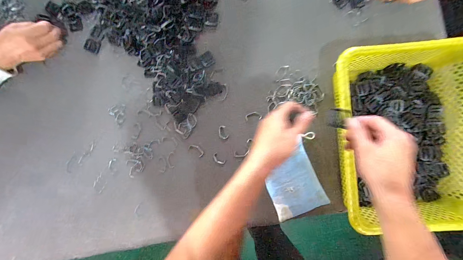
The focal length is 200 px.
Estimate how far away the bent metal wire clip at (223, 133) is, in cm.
47.4
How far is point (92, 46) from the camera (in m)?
0.499
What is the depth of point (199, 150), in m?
0.472
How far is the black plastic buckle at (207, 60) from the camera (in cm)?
47.5
